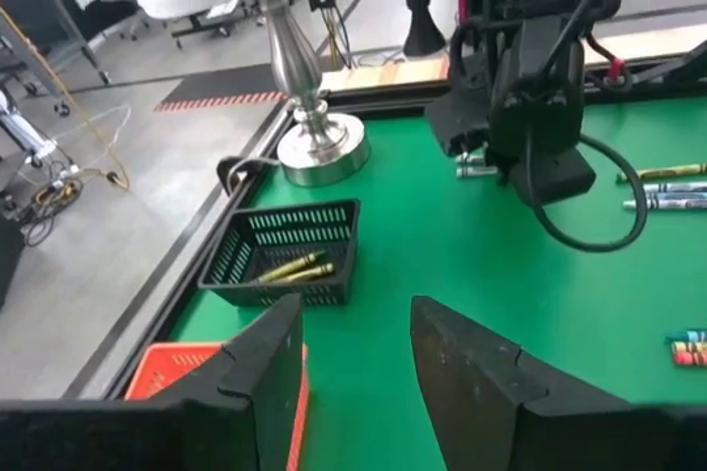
> Is the orange tray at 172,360 less than 43 cm away from the gripper tips or not?
yes
> what sideways move puts the gripper in line with the blue crayon at 695,335, in centimetres? Tell me briefly.
Best guess: 26.4 cm right.
> I need the approach-axis distance from the fingertips to the blue crayon at 695,335. (in centimetres) Tell me briefly.
16.8 cm forward.
